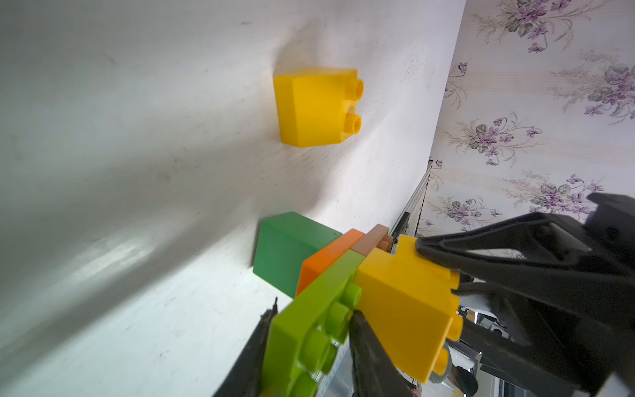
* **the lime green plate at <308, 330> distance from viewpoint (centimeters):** 6.6
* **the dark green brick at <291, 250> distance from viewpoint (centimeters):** 12.4
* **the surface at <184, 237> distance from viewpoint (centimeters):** 9.3
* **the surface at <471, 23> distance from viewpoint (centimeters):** 46.7
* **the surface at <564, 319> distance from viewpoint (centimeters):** 12.5
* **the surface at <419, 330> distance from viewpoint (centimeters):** 8.9
